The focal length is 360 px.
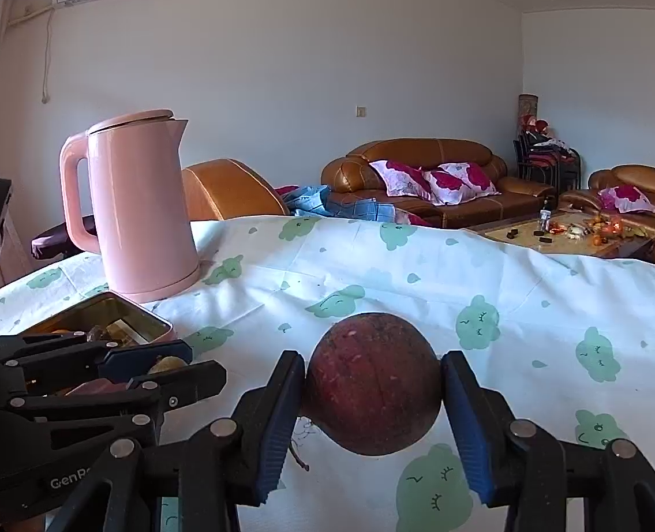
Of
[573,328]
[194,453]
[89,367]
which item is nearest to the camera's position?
[194,453]

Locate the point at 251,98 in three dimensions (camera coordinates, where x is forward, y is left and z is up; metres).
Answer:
(2.367, 0.583, 1.218)

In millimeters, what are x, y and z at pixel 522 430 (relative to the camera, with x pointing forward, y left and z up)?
(69, -46, -40)

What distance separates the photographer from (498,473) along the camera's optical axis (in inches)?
2.37

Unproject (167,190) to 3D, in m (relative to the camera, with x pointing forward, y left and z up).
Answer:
(0.399, 0.200, 0.092)

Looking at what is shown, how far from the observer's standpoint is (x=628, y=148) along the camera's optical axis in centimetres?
265.0

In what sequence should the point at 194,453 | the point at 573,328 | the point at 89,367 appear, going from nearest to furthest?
1. the point at 194,453
2. the point at 89,367
3. the point at 573,328

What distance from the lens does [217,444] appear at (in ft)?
0.234

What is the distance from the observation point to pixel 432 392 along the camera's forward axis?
0.101 meters

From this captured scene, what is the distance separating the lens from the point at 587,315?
0.267 metres

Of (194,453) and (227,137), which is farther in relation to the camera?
(227,137)

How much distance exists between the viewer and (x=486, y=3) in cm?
302.6

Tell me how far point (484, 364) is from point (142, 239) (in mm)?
393

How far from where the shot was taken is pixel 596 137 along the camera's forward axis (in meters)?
2.961

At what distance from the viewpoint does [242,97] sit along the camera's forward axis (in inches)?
92.01

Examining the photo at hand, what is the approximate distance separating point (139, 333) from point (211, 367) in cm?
20.5

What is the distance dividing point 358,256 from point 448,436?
0.245 meters

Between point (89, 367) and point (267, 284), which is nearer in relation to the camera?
point (89, 367)

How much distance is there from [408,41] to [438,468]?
137.90 inches

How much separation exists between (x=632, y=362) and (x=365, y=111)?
116.43 inches

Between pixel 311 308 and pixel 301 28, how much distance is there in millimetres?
2753

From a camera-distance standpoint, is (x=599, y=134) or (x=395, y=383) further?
(x=599, y=134)

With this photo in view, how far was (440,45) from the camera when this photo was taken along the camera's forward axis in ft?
9.689
